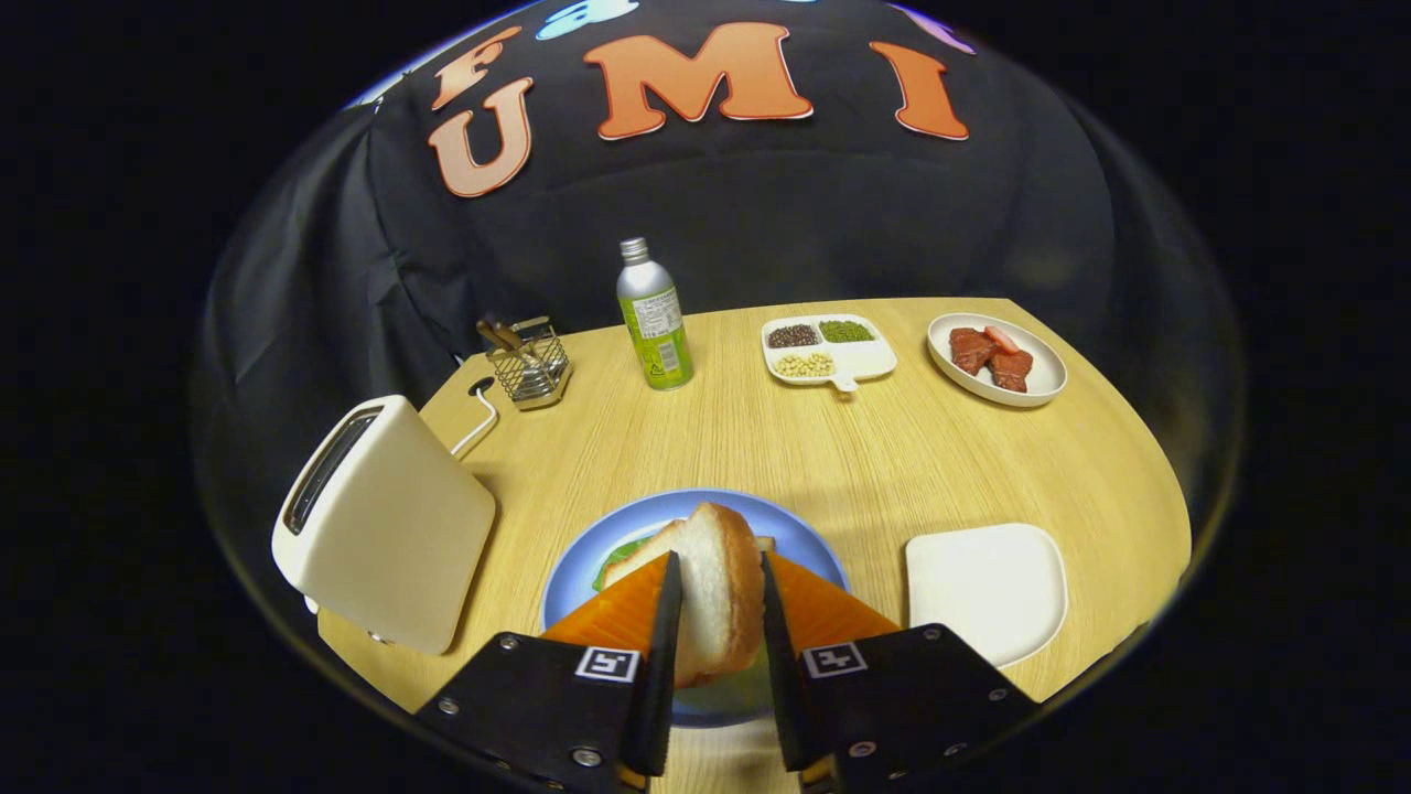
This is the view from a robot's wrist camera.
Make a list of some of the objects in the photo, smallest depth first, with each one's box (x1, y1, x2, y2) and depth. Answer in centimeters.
red meat piece: [988, 350, 1034, 393], 33.5 cm
green silver bottle: [616, 237, 693, 390], 35.5 cm
red meat piece: [950, 328, 999, 375], 37.7 cm
white divided dish: [761, 314, 897, 391], 41.1 cm
metal wire basket: [486, 316, 572, 410], 43.6 cm

